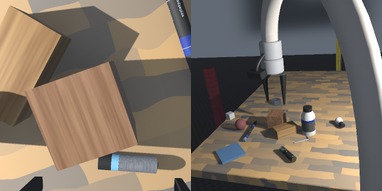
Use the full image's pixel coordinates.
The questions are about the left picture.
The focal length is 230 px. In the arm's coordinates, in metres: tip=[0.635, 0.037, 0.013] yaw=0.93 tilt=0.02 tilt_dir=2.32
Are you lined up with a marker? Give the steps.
Marker: pixel (189, 44)
Where the gripper would land: (115, 135)
Offset right in the picture ~ 0.057 m
Offset up in the picture ~ 0.077 m
Picture right, in the arm's axes = (cos(yaw), sin(yaw)) = (cos(0.93), sin(0.93)) = (0.598, 0.802)
Picture up, in the arm's axes = (-sin(yaw), cos(yaw)) = (-0.802, 0.598)
Move = offset right * picture right + offset up * picture up = 0.057 * (0.598, 0.802) + 0.077 * (-0.802, 0.598) = (-0.028, 0.092) m
New position = tip + move = (0.635, 0.037) + (-0.028, 0.092) = (0.607, 0.129) m
Length of the move = sqrt((-0.028)**2 + 0.092**2) = 0.096 m
Lined up (within 0.02 m)? 0.096 >= 0.02, so no
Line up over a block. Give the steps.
Block: pixel (83, 116)
Where the gripper would land: (115, 135)
Offset right in the picture ~ -0.018 m
Offset up in the picture ~ 0.030 m
Picture right, in the arm's axes = (cos(yaw), sin(yaw)) = (cos(0.93), sin(0.93)) = (0.598, 0.802)
Picture up, in the arm's axes = (-sin(yaw), cos(yaw)) = (-0.802, 0.598)
Move = offset right * picture right + offset up * picture up = -0.018 * (0.598, 0.802) + 0.030 * (-0.802, 0.598) = (-0.035, 0.004) m
New position = tip + move = (0.635, 0.037) + (-0.035, 0.004) = (0.600, 0.041) m
Length of the move = sqrt((-0.035)**2 + 0.004**2) = 0.035 m
Lined up before moving (within 0.02 m)? 0.035 >= 0.02, so no
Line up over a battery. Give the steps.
Battery: pixel (128, 163)
Where the gripper would land: (115, 135)
Offset right in the picture ~ 0.011 m
Offset up in the picture ~ -0.020 m
Picture right, in the arm's axes = (cos(yaw), sin(yaw)) = (cos(0.93), sin(0.93)) = (0.598, 0.802)
Picture up, in the arm's axes = (-sin(yaw), cos(yaw)) = (-0.802, 0.598)
Move = offset right * picture right + offset up * picture up = 0.011 * (0.598, 0.802) + (-0.020) * (-0.802, 0.598) = (0.023, -0.003) m
New position = tip + move = (0.635, 0.037) + (0.023, -0.003) = (0.658, 0.034) m
Length of the move = sqrt(0.023**2 + (-0.003)**2) = 0.023 m
Lined up before moving (within 0.02 m)? 0.023 >= 0.02, so no
